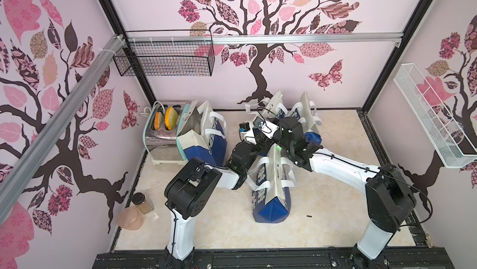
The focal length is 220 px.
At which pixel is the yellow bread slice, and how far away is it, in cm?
(171, 115), 94.9 cm
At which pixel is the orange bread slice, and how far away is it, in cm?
(158, 119), 92.7 cm
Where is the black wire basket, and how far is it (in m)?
(150, 53), 0.961 m
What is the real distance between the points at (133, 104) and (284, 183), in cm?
80.9
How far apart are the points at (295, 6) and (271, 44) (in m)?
0.185
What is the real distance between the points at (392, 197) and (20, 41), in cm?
95.8
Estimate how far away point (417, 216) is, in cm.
90.6
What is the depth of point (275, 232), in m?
0.831
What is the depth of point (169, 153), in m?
0.956
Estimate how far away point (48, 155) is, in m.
0.573
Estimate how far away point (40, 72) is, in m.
0.579
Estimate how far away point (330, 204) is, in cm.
89.5
